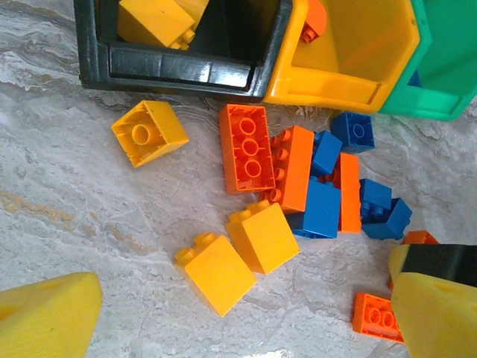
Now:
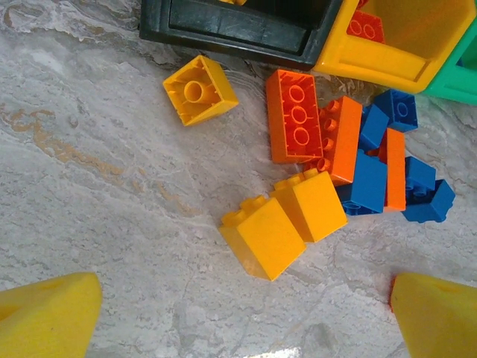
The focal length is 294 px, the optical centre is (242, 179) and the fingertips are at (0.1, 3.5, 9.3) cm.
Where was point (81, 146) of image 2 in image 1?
[30, 195]
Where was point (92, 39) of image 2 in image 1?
[39, 87]
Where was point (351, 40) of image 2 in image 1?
[297, 72]
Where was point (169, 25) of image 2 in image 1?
[110, 75]
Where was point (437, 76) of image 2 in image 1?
[390, 97]
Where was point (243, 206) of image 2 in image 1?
[196, 242]
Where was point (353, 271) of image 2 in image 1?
[314, 293]
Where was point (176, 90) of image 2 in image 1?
[125, 132]
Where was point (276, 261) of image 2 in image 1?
[225, 298]
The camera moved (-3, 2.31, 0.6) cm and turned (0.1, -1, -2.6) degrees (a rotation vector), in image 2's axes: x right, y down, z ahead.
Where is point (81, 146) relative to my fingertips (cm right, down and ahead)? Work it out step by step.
In image 1: (30, 195)
Lens distortion: small
Corrected for the turn = (30, 195) rotated by (-0.1, 1, 2.6) degrees = (37, 186)
Disparity in x = 37 - 81 = -44 px
Pixels from centre = 37 - 242 = -205 px
Depth = (focal length * move right - pixels from centre * move ahead) / disparity = (294 * (-3) - (-205) * 0.6) / (-44) = (-882 - (-123)) / (-44) = -759 / (-44) = 17.2 cm
Right of the camera = (x - centre x) * depth / focal length = (81 - 242) * 17.2 / 294 = -9.4 cm
Down from the camera = (y - centre y) * depth / focal length = (146 - 179) * 17.2 / 294 = -1.9 cm
From the fingertips = (right, down, depth) - fingertips = (-9.4, -1.9, 17.2) - (0.1, 3.5, 9.3) = (-9.5, -5.4, 7.9) cm
Between the fingers? no
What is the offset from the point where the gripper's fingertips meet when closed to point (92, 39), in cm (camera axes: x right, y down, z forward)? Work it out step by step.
In image 1: (39, 87)
Lens distortion: small
Corrected for the turn = (39, 87) rotated by (-0.1, 1, 2.6) degrees = (51, 80)
Disparity in x = 51 - 92 = -41 px
Pixels from centre = 51 - 242 = -191 px
Depth = (focal length * move right - pixels from centre * move ahead) / disparity = (294 * (-3) - (-191) * 0.6) / (-41) = (-882 - (-114.6)) / (-41) = -767.4 / (-41) = 18.7 cm
Right of the camera: about -9.7 cm
Down from the camera: about -9.1 cm
From the fingertips = (right, down, depth) - fingertips = (-9.7, -9.1, 18.7) - (0.1, 3.5, 9.3) = (-9.8, -12.6, 9.4) cm
Between the fingers? no
